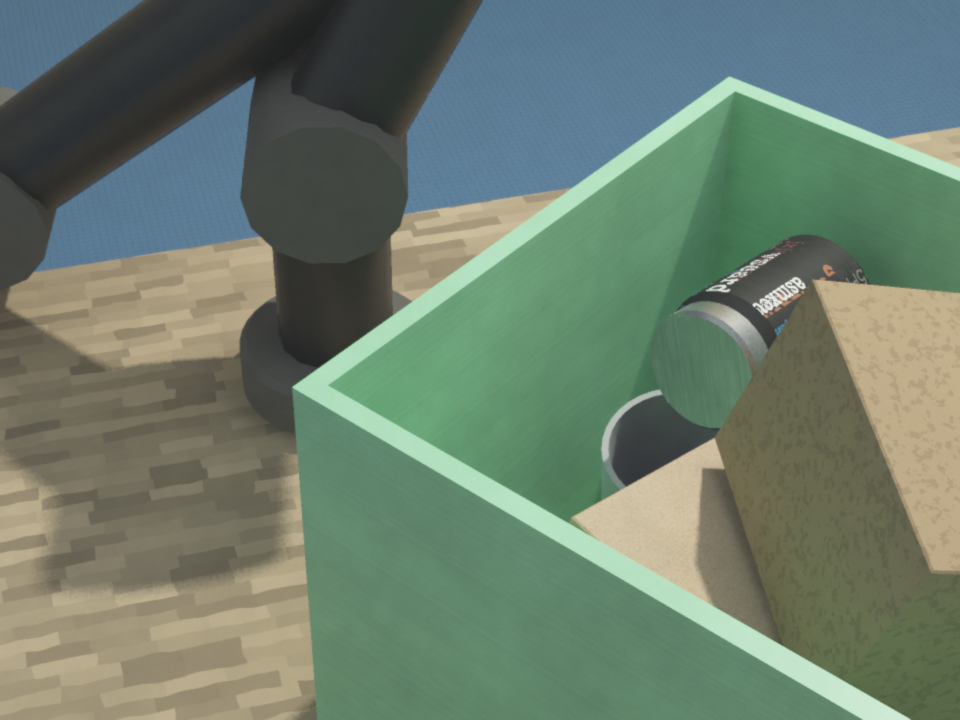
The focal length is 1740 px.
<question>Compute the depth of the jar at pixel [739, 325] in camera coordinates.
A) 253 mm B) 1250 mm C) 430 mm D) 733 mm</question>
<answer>D)</answer>
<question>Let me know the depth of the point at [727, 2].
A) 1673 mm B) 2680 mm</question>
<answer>B)</answer>
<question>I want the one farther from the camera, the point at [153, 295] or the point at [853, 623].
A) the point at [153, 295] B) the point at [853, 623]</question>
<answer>A)</answer>
